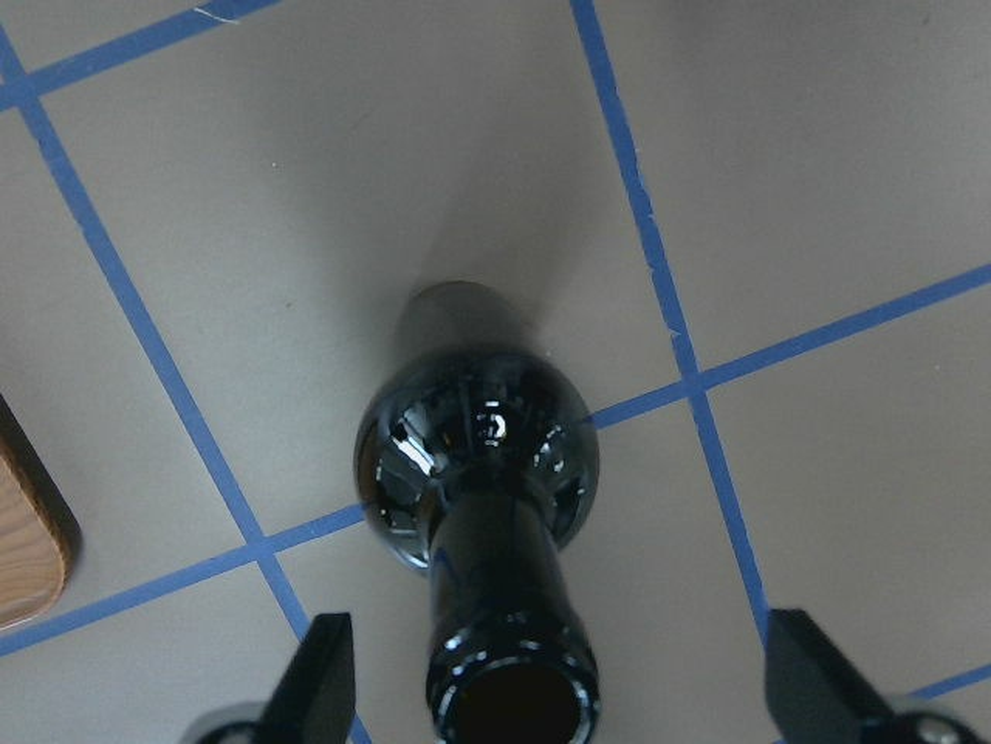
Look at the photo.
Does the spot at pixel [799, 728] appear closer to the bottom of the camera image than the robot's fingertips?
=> Yes.
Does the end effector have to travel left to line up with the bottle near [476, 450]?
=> Yes.
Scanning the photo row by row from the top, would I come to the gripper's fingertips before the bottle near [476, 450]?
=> No.
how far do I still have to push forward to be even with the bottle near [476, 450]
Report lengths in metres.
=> 0.029 metres more.
